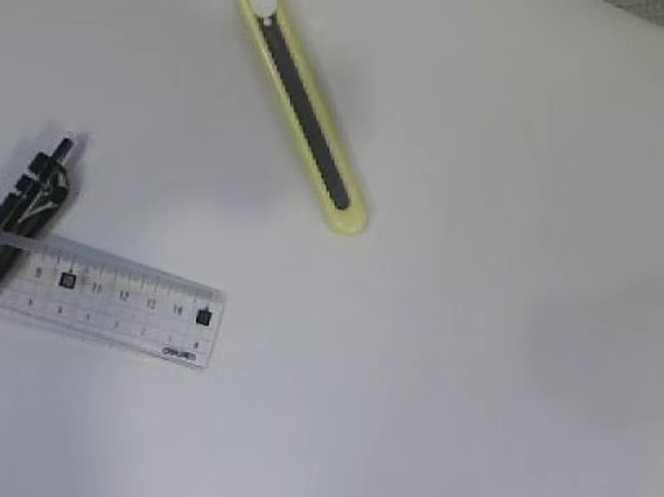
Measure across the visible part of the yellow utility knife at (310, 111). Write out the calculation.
Real size ≈ 1.6 cm
Endpoints: (287, 121), (327, 105)
Apparent size = √((327 - 287)² + (121 - 105)²) = 43 px
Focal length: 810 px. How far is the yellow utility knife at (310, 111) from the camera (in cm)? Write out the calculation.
Distance = focal length · real size / apparent size = 810 · 1.6 / 43 = 30.1 cm
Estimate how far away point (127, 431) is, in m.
0.297
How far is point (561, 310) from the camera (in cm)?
31.6
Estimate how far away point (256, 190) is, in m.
0.296
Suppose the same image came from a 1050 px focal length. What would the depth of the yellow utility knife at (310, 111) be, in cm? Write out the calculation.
Distance = focal length · real size / apparent size = 1050 · 1.6 / 43 = 39.1 cm
